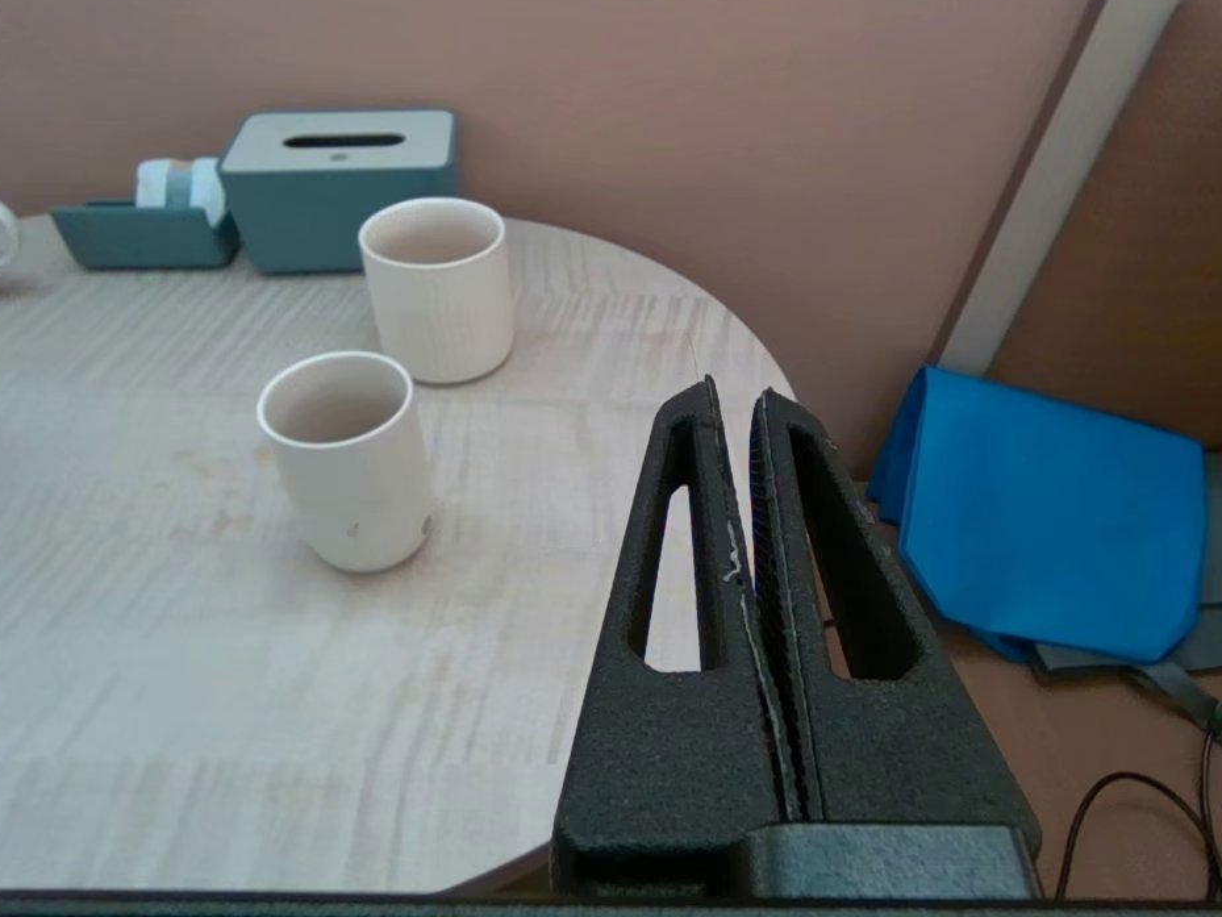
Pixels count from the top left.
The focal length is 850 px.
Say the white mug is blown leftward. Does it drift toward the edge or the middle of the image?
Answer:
the edge
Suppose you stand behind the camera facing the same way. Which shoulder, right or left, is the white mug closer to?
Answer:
left
